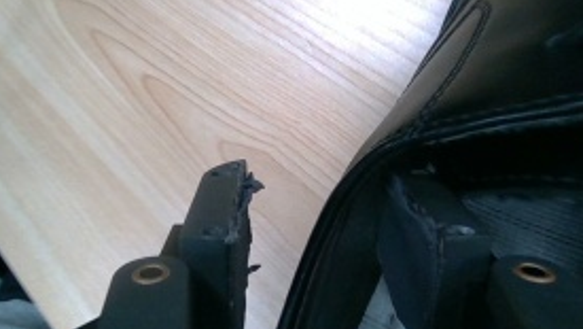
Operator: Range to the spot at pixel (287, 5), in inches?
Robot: I'd estimate 8.2 inches.
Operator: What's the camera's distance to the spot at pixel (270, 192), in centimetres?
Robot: Estimated at 19.5 centimetres.
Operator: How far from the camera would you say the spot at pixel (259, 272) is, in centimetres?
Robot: 19.0 centimetres or so.
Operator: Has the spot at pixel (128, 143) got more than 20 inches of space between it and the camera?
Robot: nope
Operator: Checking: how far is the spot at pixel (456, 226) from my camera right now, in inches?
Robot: About 2.9 inches from the camera.
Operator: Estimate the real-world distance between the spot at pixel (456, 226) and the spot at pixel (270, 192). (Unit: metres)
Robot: 0.126 metres or so.
